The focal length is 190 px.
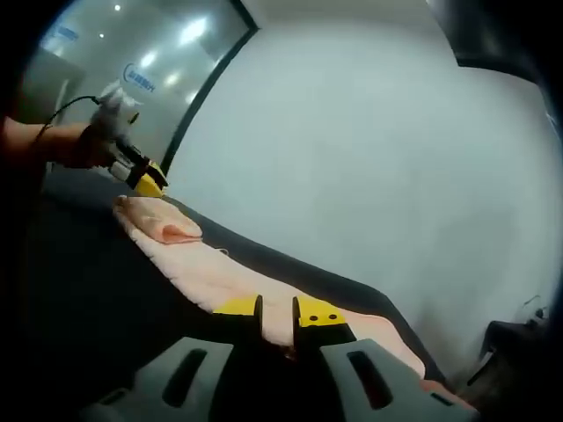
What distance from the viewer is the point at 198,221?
0.627 meters

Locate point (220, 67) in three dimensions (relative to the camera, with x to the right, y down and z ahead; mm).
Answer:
(-440, -1049, 991)

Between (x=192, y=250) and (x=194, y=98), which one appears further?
(x=194, y=98)

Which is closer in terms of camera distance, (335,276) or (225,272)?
(225,272)

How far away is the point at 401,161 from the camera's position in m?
0.571

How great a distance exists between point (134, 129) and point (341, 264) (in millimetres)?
1197

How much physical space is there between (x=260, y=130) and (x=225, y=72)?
2.330 feet

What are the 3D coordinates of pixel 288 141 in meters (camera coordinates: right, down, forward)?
(0.032, -0.292, 0.735)

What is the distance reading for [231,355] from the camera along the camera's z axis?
0.174 ft

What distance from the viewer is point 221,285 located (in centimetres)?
20.9

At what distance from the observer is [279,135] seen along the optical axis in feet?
2.479

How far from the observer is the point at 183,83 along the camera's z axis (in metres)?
0.836

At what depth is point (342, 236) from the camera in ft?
2.010

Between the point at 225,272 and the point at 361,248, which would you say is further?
the point at 361,248

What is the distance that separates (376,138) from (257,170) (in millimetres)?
504

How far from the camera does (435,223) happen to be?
49.6cm

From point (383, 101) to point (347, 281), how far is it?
748mm
